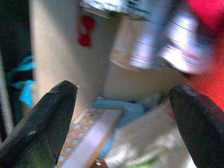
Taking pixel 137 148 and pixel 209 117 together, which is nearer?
pixel 209 117

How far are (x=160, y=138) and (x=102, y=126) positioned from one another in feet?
1.026

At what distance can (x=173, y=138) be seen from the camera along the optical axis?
0.239m

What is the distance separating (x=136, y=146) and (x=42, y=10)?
0.426m

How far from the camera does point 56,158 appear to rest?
69 millimetres

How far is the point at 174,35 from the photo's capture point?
0.115 m

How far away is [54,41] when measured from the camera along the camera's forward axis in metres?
0.406

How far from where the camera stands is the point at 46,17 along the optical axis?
36.0cm

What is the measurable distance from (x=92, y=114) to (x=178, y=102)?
1.866ft

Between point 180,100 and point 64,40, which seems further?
point 64,40

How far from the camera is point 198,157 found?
0.069 meters

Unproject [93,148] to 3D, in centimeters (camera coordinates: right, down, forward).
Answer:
(-6.2, 21.8, 47.1)

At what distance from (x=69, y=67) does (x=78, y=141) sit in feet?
0.885

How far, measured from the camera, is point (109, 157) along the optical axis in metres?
0.420

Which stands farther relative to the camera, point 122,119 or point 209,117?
point 122,119

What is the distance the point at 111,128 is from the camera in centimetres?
52.2

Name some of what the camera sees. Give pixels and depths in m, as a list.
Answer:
- board [87,134]: 0.529 m

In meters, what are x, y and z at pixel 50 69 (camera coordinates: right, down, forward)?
(-0.190, -0.040, 0.435)
